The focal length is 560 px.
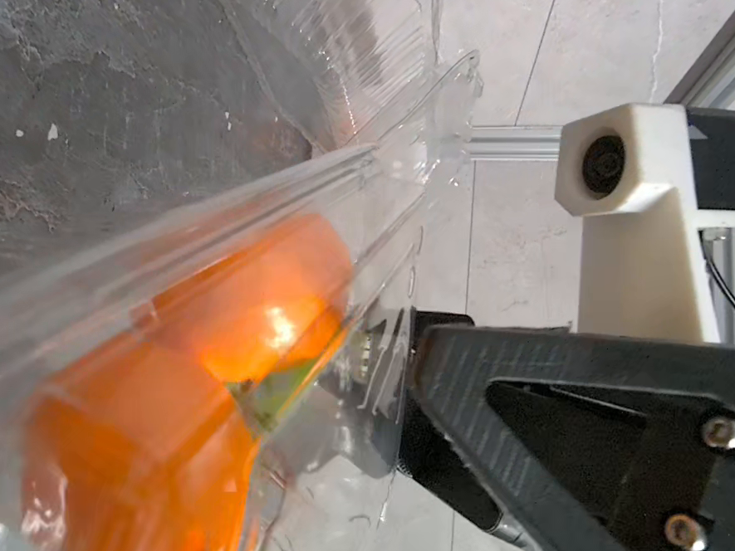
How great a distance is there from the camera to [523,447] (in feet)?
0.443

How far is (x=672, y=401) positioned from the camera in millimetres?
136

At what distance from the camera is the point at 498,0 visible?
0.604 m

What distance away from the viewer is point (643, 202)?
0.625ft

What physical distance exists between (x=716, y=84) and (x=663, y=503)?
0.679 metres

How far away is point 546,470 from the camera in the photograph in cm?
12.9

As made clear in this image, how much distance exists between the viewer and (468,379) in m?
0.128

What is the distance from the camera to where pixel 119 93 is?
0.214 meters

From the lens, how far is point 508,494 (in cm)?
12.8

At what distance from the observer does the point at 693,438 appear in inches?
5.30

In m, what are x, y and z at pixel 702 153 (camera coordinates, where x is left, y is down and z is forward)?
(-0.095, -0.033, 0.193)

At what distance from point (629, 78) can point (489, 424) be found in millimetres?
706

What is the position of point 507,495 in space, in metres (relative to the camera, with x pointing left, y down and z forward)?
(-0.028, 0.044, 0.128)

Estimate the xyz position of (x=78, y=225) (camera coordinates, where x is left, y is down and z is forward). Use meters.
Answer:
(0.107, -0.018, 0.190)

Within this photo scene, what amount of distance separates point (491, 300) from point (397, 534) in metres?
0.329
